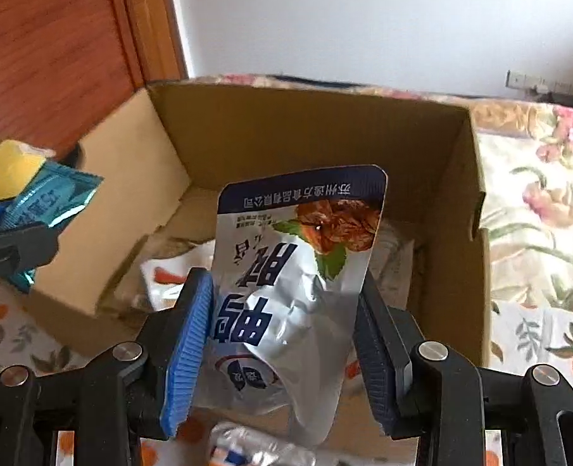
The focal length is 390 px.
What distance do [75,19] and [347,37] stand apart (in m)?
1.321

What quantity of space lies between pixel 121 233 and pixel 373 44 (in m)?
1.726

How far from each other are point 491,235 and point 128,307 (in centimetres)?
63.8

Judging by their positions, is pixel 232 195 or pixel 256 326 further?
pixel 232 195

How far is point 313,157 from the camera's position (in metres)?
0.344

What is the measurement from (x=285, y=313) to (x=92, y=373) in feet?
0.178

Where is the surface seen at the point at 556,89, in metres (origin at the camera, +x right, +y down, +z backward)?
(1.331, -0.644, -1.475)

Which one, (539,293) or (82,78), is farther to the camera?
(82,78)

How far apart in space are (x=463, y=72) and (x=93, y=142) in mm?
1806

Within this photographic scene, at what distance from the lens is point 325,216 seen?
0.121 meters

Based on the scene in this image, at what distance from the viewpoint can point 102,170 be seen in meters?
0.308

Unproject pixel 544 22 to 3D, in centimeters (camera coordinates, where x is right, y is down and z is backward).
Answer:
(118.3, -89.4, -128.1)

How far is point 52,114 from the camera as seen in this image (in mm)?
810

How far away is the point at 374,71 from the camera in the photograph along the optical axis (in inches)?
70.60

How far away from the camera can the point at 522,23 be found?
1.336 meters

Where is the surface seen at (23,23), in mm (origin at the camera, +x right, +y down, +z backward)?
(-606, -454, -644)

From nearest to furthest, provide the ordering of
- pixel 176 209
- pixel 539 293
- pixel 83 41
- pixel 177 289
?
pixel 177 289, pixel 176 209, pixel 539 293, pixel 83 41

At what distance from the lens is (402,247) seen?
309 millimetres

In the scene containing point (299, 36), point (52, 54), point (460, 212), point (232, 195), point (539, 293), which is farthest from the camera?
point (299, 36)

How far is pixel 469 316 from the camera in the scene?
0.551ft

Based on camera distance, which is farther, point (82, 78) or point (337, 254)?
point (82, 78)

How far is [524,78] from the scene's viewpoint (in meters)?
1.512

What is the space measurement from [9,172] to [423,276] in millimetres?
626
